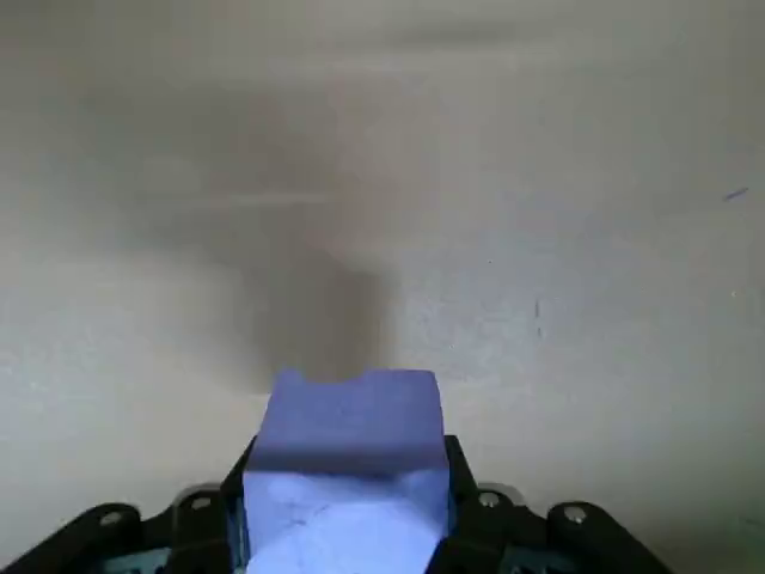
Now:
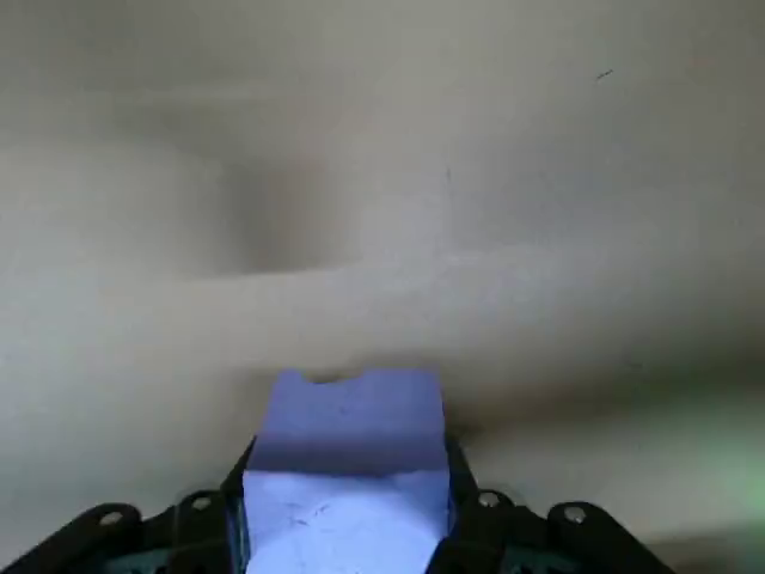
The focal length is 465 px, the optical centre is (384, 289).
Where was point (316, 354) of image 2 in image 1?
hidden
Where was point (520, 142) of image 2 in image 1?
[626, 273]
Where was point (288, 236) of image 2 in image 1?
[342, 380]
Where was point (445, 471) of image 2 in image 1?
on the gripper
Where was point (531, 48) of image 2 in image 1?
[645, 166]
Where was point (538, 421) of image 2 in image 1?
out of view
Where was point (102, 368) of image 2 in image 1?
hidden
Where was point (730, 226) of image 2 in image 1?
out of view
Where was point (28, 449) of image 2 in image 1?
out of view
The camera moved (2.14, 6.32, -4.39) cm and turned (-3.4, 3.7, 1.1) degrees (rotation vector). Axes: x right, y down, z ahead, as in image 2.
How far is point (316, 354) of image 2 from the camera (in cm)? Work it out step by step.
Match in image 1: hidden, so can't triangulate
Estimated depth: about 30.4 cm
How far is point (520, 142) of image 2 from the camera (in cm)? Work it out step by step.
Match in image 1: (626, 273)
Lens distortion: small
Corrected for the turn = (626, 273) rotated by (3.4, -3.7, -1.1) degrees = (589, 242)
Parallax in y = 242 - 142 = 100 px
Pixels from centre = 242 - 289 = -47 px
Depth = (focal length * move down - pixels from centre * move ahead) / parallax = (465 * 6.32 - (-47) * (-4.39)) / 100 = (2938.8 - 206.33) / 100 = 2732.47 / 100 = 27.3 cm
